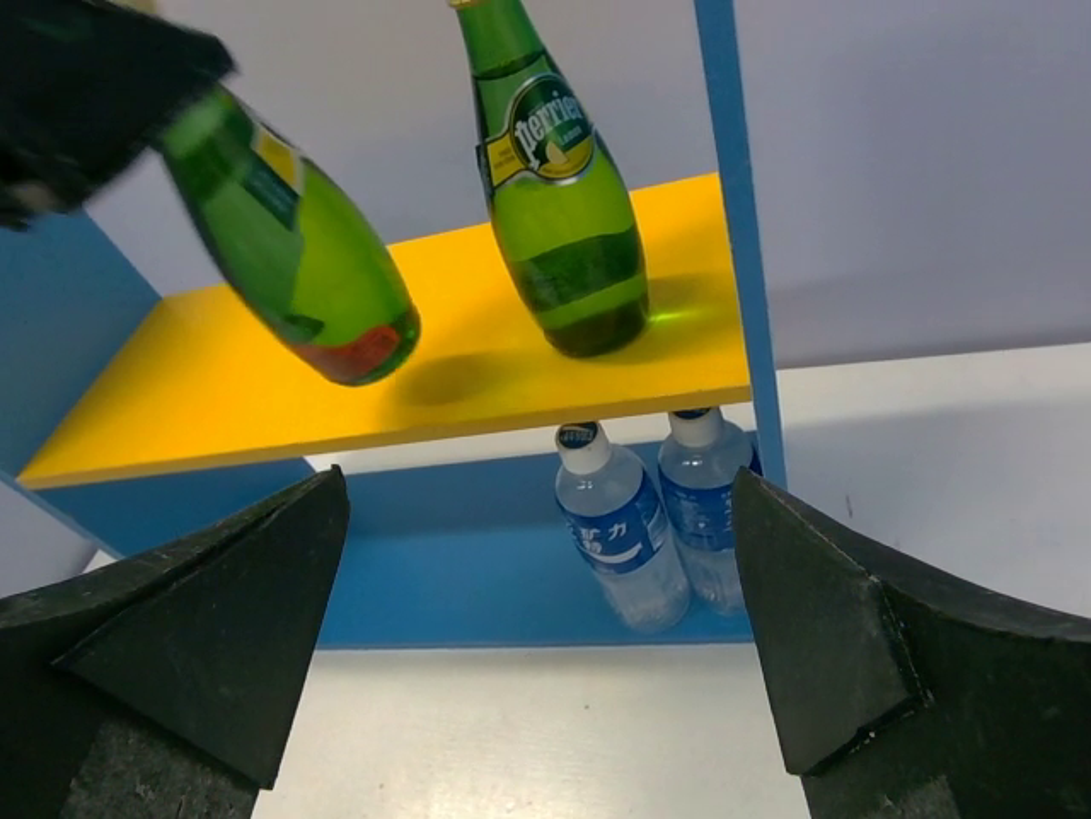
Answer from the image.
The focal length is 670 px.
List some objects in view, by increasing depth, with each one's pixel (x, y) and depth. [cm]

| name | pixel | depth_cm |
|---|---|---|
| clear plastic water bottle | [703, 454] | 39.4 |
| clear plastic water bottle | [612, 509] | 40.8 |
| blue and yellow shelf | [140, 420] | 45.5 |

